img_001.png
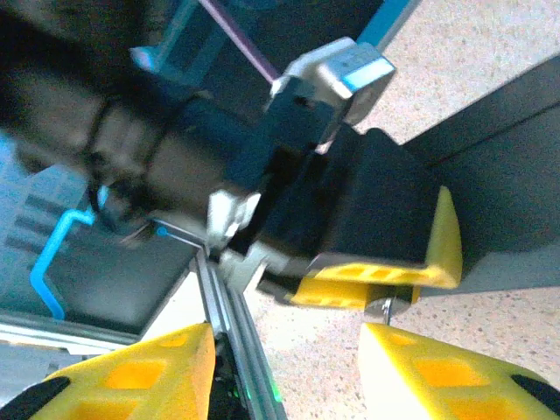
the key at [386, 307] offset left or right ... right 4.3 cm
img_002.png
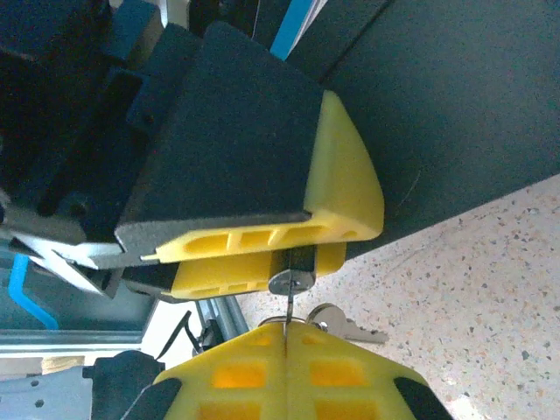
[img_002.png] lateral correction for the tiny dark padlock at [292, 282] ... right 0.2 cm
